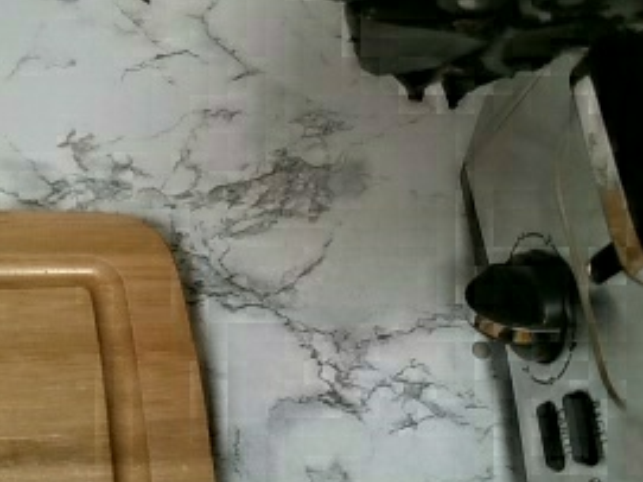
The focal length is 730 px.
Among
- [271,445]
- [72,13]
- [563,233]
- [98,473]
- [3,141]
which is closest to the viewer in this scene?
[563,233]

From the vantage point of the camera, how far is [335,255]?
0.795 feet

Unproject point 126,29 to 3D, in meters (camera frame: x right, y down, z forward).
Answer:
(-0.070, -0.076, 0.261)

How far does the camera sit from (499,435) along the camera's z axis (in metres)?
0.230

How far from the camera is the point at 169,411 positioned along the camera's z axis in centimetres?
20.0

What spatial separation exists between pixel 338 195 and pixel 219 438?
3.48 inches

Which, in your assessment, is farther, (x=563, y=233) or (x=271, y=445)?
(x=271, y=445)

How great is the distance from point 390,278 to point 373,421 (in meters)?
0.046

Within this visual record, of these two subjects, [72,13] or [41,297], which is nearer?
[41,297]

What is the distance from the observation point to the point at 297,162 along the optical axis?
25.3cm

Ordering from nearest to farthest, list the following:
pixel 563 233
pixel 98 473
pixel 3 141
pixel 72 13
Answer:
1. pixel 563 233
2. pixel 98 473
3. pixel 3 141
4. pixel 72 13

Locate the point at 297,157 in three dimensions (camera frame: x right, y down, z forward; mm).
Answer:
(-8, -29, 253)

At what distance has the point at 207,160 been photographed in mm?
248

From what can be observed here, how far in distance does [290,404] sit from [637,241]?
148 mm

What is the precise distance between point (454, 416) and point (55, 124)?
0.161m

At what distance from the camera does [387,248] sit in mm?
246

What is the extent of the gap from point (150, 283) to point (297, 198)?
0.061 m

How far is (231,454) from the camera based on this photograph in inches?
8.46

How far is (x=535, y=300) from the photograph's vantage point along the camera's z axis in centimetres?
17.1

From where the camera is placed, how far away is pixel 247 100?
25.9cm

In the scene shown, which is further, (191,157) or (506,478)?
(191,157)

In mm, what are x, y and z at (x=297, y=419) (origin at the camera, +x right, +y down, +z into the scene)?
(-7, 53, 222)

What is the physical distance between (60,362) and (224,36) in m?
0.132
